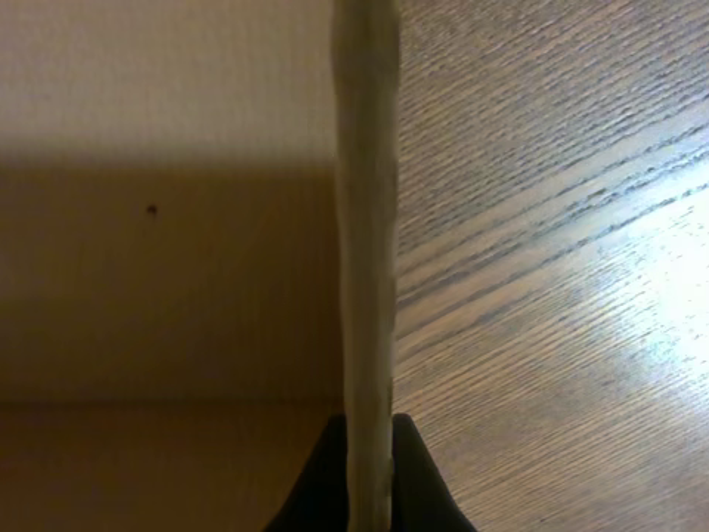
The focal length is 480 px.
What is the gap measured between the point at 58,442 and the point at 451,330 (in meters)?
0.141

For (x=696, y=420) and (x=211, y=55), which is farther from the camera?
(x=696, y=420)

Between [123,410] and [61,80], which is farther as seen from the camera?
[123,410]

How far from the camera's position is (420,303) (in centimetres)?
16.8

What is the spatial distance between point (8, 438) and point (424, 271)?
0.507 feet

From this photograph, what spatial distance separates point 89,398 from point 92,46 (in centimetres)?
11.6

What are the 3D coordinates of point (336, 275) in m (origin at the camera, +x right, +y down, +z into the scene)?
(-0.006, 0.003, 0.159)

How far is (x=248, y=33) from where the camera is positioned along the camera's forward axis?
0.138 m

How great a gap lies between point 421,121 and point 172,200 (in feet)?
0.268

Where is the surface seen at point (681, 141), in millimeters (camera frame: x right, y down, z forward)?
(109, -41, 153)

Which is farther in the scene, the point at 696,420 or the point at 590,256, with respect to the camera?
the point at 696,420

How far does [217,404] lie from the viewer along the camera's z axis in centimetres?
17.3

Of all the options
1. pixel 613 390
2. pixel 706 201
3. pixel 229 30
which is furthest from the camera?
pixel 613 390

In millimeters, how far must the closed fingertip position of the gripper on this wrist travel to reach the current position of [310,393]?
81

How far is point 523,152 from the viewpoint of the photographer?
0.503 feet

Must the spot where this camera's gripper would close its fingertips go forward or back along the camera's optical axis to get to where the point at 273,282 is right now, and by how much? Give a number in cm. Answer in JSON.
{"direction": "forward", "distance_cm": 6.5}

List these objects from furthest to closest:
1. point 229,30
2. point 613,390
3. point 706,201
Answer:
point 613,390 → point 706,201 → point 229,30

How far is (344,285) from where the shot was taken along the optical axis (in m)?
0.161

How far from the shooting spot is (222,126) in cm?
14.5

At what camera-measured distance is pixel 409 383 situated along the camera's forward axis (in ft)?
0.580

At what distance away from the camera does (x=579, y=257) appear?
0.538ft

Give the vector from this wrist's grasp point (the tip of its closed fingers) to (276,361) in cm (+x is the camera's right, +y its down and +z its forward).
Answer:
(-3.0, -0.1, 7.4)

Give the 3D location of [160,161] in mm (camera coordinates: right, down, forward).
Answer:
(-59, -32, 148)

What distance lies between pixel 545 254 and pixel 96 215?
0.148 metres

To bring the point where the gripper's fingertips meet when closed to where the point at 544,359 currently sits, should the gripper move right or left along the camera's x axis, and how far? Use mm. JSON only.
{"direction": "right", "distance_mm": 67}

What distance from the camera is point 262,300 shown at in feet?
0.531
